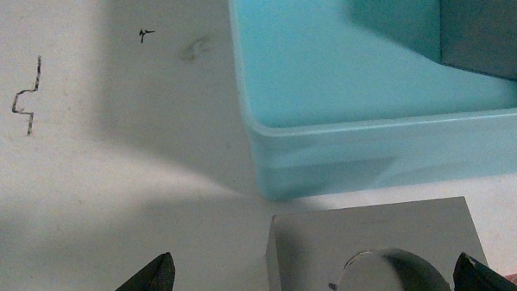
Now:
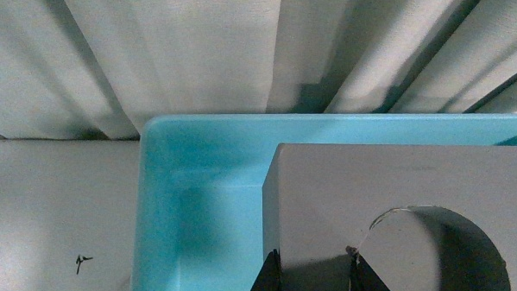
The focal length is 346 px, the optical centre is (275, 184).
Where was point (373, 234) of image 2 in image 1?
moved
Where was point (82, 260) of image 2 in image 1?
[145, 33]
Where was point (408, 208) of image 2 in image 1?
moved
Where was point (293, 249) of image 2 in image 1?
moved
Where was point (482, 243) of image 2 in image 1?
on the gripper
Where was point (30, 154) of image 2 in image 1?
out of view
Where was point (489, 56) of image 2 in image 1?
out of view
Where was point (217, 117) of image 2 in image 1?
out of view
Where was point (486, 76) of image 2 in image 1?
out of view
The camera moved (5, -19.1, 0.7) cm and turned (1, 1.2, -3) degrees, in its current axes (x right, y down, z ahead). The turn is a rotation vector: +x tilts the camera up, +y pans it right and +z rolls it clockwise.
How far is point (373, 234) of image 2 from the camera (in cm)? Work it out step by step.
In image 1: it moved, so can't triangulate
Estimated depth ≈ 11.0 cm
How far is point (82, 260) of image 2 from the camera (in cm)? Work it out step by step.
In image 1: (145, 33)
Lens distortion: small
Without the rotation = (145, 33) rotated by (-1, -1.2, 3) degrees = (146, 32)
Shift in y = 32 - 260 = -228 px
Pixels from centre = 32 - 184 = -152 px
Depth = (focal length * move down - pixels from centre * move ahead) / shift = (346 * (-19.1) - (-152) * 0.7) / (-228) = (-6608.6 - (-106.4)) / (-228) = -6502.2 / (-228) = 28.5 cm
